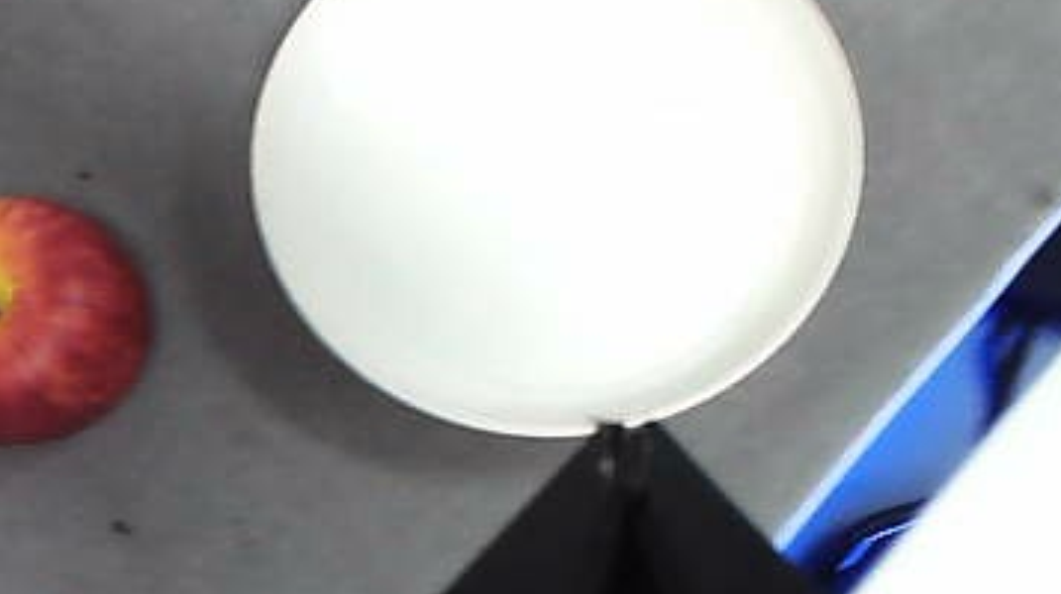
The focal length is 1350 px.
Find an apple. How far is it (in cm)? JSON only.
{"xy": [7, 319], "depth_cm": 37.5}
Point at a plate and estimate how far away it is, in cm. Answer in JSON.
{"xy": [557, 149], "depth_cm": 45.8}
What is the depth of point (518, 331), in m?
0.433
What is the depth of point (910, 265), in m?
0.451
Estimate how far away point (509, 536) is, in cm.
10.4
